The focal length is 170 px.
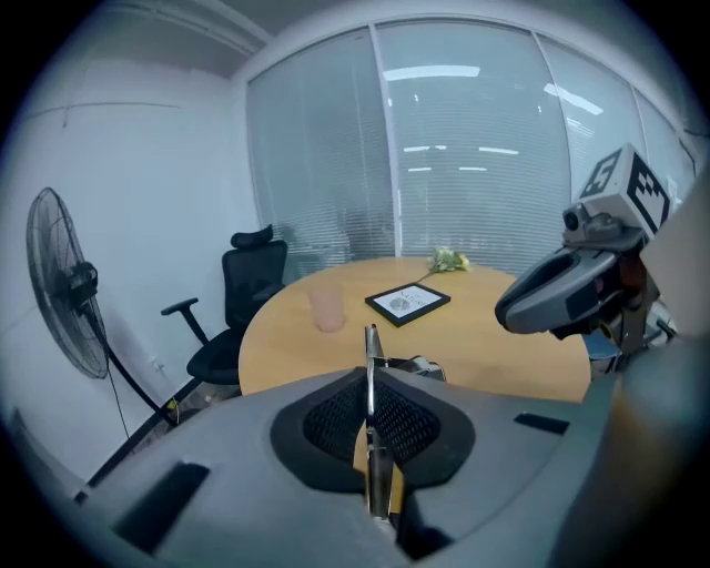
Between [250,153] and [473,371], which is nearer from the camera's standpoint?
[473,371]

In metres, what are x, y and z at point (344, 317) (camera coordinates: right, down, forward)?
(-0.038, 0.088, 0.423)

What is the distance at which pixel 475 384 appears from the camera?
210 millimetres

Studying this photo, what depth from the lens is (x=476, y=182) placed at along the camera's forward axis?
0.676 meters

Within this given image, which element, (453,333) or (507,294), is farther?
(453,333)

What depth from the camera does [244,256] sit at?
1.027 m

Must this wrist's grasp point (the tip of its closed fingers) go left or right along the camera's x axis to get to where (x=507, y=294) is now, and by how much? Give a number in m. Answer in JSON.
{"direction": "right", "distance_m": 0.132}

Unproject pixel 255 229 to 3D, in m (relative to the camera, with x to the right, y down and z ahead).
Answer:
(-0.851, -0.449, 1.218)

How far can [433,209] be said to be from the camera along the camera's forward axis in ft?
2.643

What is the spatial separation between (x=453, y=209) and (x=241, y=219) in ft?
4.786

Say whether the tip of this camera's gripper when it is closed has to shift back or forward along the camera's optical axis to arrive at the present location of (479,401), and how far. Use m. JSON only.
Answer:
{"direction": "back", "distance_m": 0.059}

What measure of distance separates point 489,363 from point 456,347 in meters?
0.069

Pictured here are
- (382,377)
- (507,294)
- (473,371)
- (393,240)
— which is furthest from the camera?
(393,240)

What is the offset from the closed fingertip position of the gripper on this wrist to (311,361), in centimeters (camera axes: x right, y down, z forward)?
(-9.9, 9.4, 18.5)

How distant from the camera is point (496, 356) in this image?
24.7 centimetres

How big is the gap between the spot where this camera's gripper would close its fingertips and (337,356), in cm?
21.7

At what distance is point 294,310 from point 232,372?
1.530 feet

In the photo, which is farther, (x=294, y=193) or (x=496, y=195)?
(x=294, y=193)

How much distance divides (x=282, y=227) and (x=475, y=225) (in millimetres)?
1259

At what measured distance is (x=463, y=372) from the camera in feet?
0.775

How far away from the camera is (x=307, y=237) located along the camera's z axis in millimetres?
1127

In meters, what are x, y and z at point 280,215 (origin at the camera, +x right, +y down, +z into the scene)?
(-0.584, -0.502, 1.123)

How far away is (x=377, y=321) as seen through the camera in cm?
40.1

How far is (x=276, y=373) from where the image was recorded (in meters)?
0.268

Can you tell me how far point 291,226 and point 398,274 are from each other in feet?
2.889

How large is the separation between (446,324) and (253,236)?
1.263 metres

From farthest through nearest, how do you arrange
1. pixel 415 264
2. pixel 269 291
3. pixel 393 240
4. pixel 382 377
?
pixel 393 240
pixel 415 264
pixel 269 291
pixel 382 377
